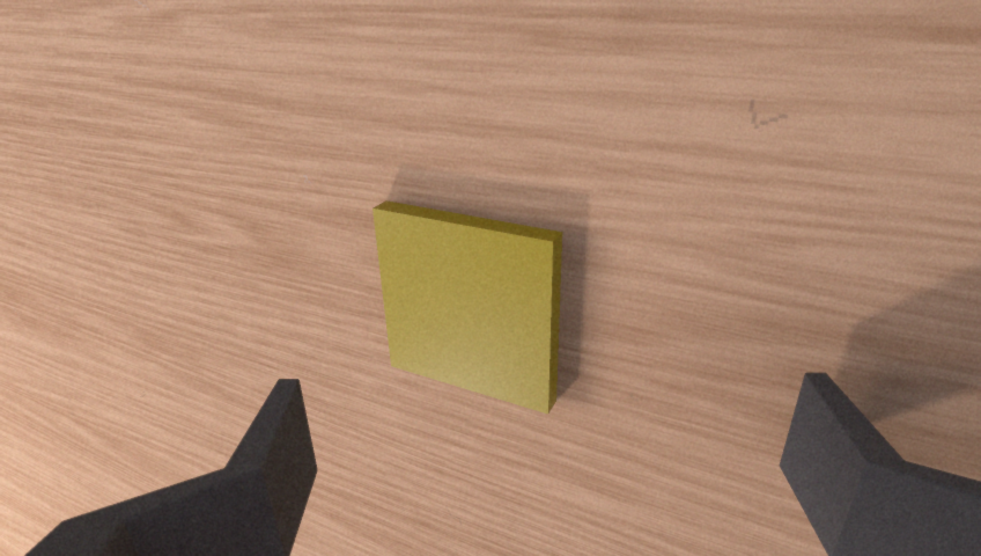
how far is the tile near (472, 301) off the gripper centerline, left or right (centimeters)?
left: 1.6 centimeters
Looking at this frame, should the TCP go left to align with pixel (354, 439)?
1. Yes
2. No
1. Yes
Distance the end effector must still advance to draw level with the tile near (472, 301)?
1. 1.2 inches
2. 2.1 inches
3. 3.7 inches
1. 1.2 inches
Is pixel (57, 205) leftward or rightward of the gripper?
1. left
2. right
1. left
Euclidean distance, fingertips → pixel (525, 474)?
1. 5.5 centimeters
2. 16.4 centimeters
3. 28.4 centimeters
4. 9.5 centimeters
1. 5.5 centimeters
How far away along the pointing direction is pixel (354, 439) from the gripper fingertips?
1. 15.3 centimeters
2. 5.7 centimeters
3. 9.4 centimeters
2. 5.7 centimeters
